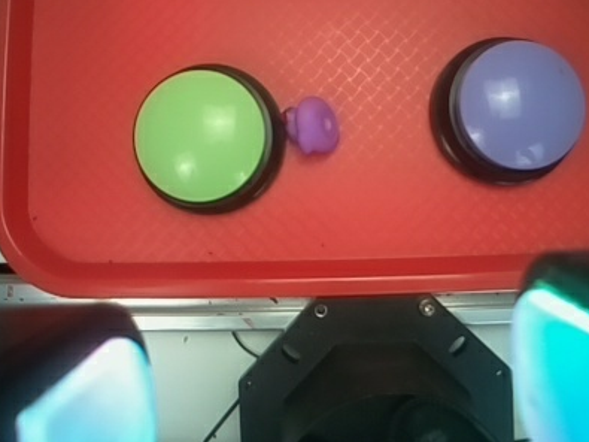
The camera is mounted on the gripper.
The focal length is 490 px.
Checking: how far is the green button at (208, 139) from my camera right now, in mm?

257 mm.

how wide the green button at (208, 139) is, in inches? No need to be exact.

3 in.

